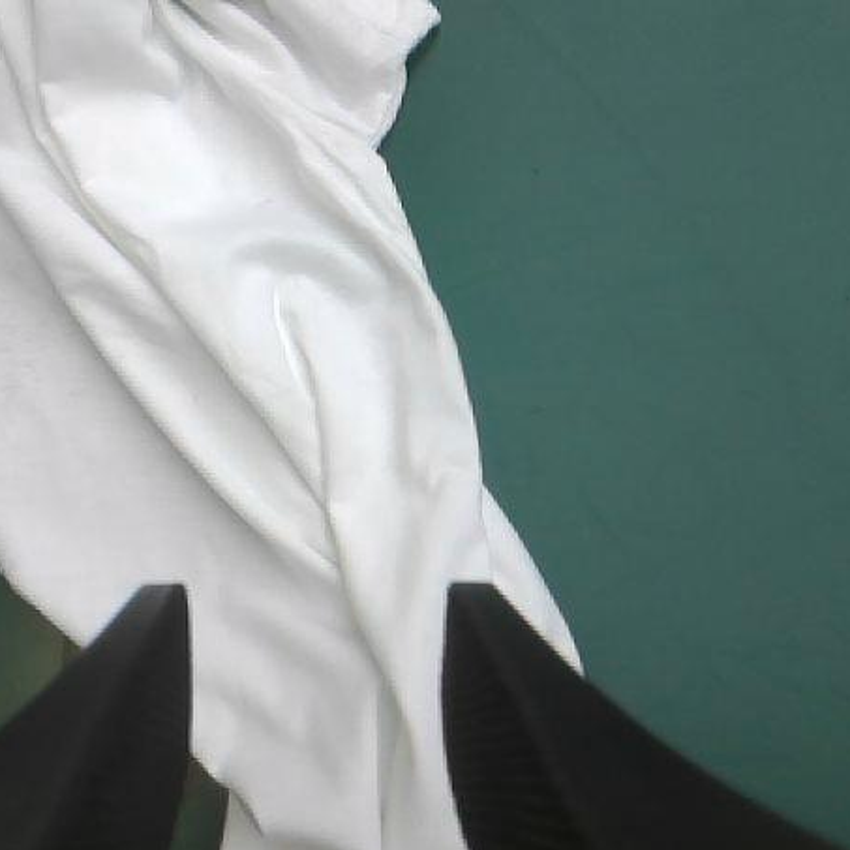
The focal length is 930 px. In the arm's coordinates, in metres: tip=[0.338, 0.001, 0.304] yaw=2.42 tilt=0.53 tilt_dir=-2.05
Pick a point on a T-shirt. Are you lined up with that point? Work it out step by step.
T-shirt: pixel (226, 338)
Where the gripper would land: (400, 582)
Error right in the image ≈ -0.060 m
Error up in the image ≈ 0.088 m
Image right, in the arm's axes = (cos(yaw), sin(yaw)) = (cos(2.42), sin(2.42)) = (-0.751, 0.661)
Image up, in the arm's axes = (-sin(yaw), cos(yaw)) = (-0.661, -0.751)
Move = error right * image right + error up * image up = -0.060 * (-0.751, 0.661) + 0.088 * (-0.661, -0.751) = (-0.013, -0.106) m
Goal = tip + move = (0.338, 0.001) + (-0.013, -0.106) = (0.325, -0.105) m
Distance to move = sqrt((-0.013)^2 + (-0.106)^2) = 0.107 m
Lined up (within 0.02 m)? 0.107 >= 0.02, so no
